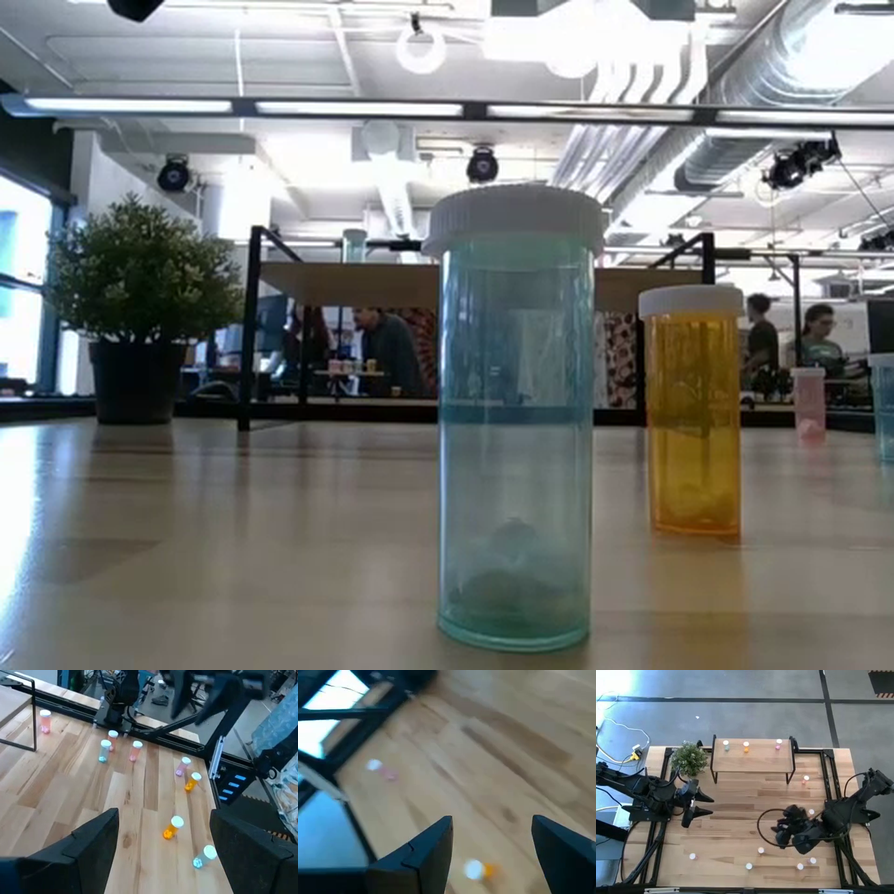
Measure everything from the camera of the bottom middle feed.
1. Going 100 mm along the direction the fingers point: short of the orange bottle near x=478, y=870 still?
Yes.
